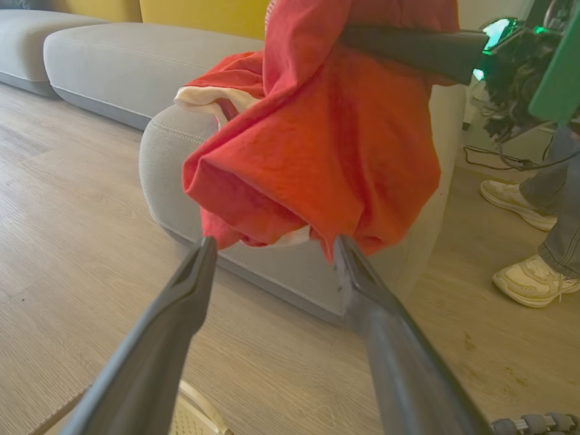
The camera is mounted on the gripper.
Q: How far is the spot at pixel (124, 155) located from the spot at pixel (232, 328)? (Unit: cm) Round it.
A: 85
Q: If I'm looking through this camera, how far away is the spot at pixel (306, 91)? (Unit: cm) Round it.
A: 16
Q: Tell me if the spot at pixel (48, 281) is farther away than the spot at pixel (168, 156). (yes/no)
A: Yes.
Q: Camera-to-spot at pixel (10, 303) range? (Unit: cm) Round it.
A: 59
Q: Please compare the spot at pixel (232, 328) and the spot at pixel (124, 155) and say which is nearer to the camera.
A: spot at pixel (232, 328)
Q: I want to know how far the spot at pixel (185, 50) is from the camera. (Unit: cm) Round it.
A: 101
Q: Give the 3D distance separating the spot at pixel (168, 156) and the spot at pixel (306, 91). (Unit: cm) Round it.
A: 44
